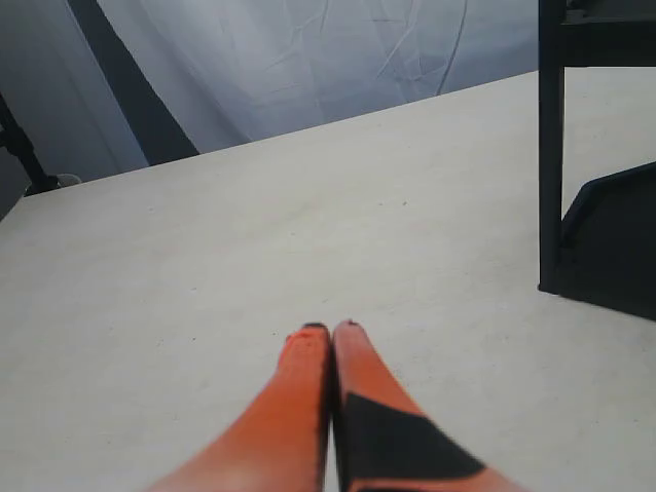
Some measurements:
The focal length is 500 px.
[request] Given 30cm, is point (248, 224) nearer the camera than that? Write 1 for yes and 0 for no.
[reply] 0
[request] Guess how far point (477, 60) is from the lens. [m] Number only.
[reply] 0.781
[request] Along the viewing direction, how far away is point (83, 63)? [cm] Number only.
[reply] 86.0
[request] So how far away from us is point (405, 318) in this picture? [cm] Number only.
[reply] 37.4
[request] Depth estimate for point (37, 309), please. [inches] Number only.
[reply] 20.0
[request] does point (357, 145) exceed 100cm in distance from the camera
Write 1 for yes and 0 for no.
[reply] 0
